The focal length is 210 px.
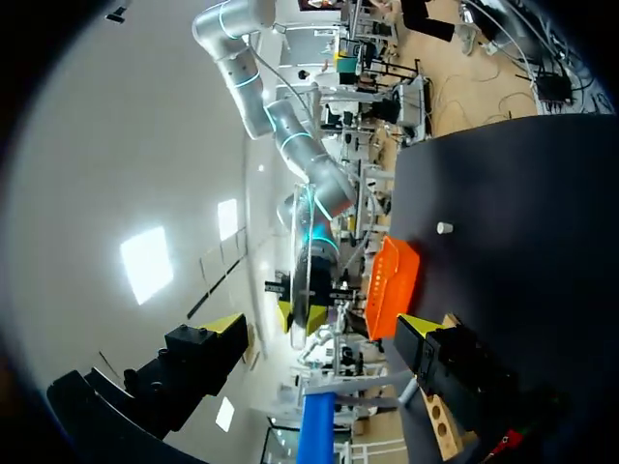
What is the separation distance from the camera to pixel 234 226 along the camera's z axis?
336.1 centimetres

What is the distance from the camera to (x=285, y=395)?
3660 millimetres

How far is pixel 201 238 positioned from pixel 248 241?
156.0 centimetres

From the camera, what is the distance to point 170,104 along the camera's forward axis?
1.350m

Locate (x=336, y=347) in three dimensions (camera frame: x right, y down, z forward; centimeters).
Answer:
(28.3, 176.9, 311.3)

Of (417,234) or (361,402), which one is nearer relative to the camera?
(361,402)

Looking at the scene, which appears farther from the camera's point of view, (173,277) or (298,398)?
(298,398)

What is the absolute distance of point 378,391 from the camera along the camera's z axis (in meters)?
2.616

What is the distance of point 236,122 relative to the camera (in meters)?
2.941

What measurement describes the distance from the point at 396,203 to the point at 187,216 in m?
2.317

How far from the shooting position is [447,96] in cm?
117.5

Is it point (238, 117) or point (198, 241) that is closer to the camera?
point (198, 241)

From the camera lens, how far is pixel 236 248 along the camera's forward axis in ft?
11.635

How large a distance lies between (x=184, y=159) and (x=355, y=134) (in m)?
3.583

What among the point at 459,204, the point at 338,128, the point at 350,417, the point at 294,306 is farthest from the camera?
the point at 338,128

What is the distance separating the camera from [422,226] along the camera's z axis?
47.0 centimetres

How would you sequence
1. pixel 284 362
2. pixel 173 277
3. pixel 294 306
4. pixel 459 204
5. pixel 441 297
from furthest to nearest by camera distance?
pixel 284 362, pixel 173 277, pixel 441 297, pixel 459 204, pixel 294 306

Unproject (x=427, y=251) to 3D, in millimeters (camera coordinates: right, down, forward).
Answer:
(256, 23, 435)

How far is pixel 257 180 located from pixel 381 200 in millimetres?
2763

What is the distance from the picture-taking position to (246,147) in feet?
11.329

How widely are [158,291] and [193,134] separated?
1856 mm

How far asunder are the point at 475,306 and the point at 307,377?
5.165m

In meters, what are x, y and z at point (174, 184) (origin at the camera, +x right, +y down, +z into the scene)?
(-1.574, -0.630, 1.767)
